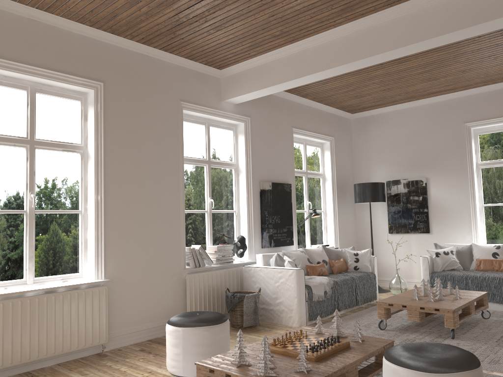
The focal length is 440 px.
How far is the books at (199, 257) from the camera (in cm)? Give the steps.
Opposite edges: (197, 248), (203, 266)
Physical size ≈ 22.2 cm
Size in the image = √((203 − 197)² + (266 − 248)²) = 19 px
Distance from the camera = focal length × physical size ÷ size in the image = 440 × 22.2 ÷ 19 = 514.1 cm
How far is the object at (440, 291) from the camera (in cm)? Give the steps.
Opposite edges: (439, 282), (440, 300)
Physical size ≈ 19.3 cm
Size in the image = √((440 − 439)² + (300 − 282)²) = 18 px
Distance from the camera = focal length × physical size ÷ size in the image = 440 × 19.3 ÷ 18 = 471.8 cm
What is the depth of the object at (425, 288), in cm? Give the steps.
Opposite edges: (423, 278), (419, 296)
Physical size ≈ 19.6 cm
Size in the image = √((423 − 419)² + (296 − 278)²) = 18 px
Distance from the camera = focal length × physical size ÷ size in the image = 440 × 19.6 ÷ 18 = 479.1 cm
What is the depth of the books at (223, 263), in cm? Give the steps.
Opposite edges: (213, 264), (233, 262)
Physical size ≈ 25.2 cm
Size in the image = √((233 − 213)² + (264 − 262)²) = 20 px
Distance from the camera = focal length × physical size ÷ size in the image = 440 × 25.2 ÷ 20 = 554.4 cm
